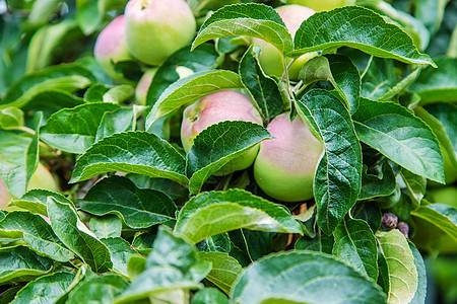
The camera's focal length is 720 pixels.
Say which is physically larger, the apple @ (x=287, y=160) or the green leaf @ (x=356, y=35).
The green leaf.

